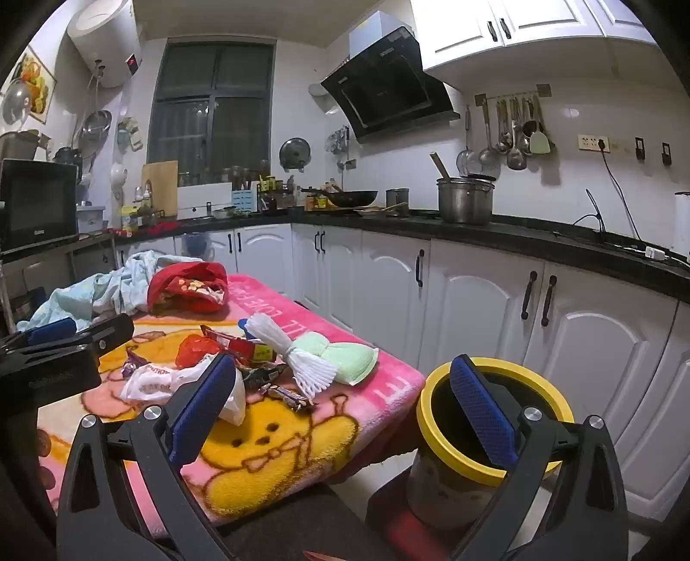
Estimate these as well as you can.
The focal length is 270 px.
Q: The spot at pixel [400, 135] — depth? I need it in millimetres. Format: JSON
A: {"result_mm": 1526}
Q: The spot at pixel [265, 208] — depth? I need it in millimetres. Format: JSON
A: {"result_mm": 2142}
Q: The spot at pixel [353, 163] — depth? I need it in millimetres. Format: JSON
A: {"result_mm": 2034}
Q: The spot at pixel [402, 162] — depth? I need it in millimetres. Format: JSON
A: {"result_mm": 1562}
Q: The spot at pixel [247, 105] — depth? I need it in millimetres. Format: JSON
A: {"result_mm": 1962}
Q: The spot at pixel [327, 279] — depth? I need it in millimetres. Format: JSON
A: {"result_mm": 1508}
